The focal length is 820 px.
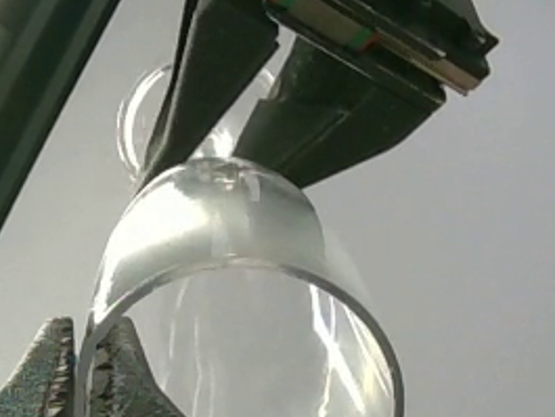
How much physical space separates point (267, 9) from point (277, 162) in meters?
0.054

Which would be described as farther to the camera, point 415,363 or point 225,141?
point 415,363

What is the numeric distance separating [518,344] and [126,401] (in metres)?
0.611

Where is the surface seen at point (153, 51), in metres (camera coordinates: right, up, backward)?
(-0.154, 0.194, -0.997)

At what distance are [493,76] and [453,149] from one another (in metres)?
0.081

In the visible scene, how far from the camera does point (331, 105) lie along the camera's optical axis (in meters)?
0.241

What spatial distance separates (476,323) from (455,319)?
0.056 feet

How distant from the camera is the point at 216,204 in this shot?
0.160 metres

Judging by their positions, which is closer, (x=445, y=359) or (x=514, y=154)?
(x=445, y=359)

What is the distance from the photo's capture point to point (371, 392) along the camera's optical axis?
148 mm

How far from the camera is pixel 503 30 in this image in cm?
81.4

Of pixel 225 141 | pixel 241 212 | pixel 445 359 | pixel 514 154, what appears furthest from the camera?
pixel 514 154

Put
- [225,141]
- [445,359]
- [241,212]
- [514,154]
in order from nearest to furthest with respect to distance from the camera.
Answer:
1. [241,212]
2. [225,141]
3. [445,359]
4. [514,154]

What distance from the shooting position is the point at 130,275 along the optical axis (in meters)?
0.139

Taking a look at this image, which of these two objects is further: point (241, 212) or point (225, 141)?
point (225, 141)

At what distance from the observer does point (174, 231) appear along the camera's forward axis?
150 mm

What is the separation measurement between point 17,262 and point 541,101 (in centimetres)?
58.8

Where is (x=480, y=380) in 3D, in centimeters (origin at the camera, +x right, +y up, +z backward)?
(15.5, -13.4, -67.2)

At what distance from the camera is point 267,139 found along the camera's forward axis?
25.5cm

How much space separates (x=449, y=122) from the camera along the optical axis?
792 millimetres

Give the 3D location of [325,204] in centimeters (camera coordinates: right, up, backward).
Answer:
(4.3, 0.4, -80.3)

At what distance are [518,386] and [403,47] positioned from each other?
0.491m

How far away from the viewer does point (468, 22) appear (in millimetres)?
238
